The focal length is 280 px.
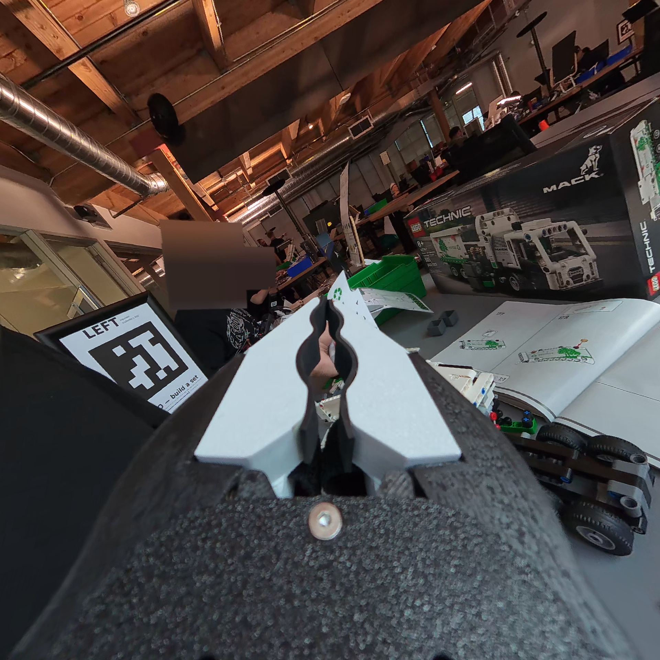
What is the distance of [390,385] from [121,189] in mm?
6439

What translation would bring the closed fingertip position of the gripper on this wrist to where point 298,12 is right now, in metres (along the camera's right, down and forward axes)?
(-0.381, -3.840, 3.210)

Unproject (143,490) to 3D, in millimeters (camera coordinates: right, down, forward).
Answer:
(-39, 33, 58)

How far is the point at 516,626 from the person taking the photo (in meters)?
0.04

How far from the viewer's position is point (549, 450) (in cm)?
21.0

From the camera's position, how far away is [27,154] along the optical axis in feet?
10.28

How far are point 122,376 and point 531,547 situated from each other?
28.79 inches

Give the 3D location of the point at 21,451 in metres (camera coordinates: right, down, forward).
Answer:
(-0.259, 0.102, 0.233)

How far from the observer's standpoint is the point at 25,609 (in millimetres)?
183

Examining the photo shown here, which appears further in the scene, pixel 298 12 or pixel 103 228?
pixel 103 228

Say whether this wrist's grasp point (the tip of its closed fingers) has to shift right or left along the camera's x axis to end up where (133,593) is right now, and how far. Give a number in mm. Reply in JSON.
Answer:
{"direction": "left", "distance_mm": 29}

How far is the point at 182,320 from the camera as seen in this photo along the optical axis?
1.23 m

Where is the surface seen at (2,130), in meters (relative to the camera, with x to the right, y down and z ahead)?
(-3.256, -1.986, 2.751)

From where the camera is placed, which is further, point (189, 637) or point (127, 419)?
point (127, 419)

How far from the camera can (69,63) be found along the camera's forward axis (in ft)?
6.83

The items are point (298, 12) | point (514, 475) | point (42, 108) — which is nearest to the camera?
point (514, 475)

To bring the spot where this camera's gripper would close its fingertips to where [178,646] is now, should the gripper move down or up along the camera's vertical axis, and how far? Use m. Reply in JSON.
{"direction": "down", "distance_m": 0.058}

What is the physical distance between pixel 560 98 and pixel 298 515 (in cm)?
534.3

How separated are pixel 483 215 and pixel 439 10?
211.13 inches

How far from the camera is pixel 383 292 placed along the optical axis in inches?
23.43

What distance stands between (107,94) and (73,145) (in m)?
0.92

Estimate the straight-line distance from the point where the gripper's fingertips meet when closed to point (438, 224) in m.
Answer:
0.45

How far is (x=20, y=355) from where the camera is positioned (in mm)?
291

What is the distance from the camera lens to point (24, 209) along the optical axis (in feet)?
8.70

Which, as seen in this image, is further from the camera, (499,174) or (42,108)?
(42,108)

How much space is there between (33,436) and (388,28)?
534.8cm

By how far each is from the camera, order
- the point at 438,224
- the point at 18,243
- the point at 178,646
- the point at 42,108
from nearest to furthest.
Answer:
the point at 178,646, the point at 438,224, the point at 42,108, the point at 18,243
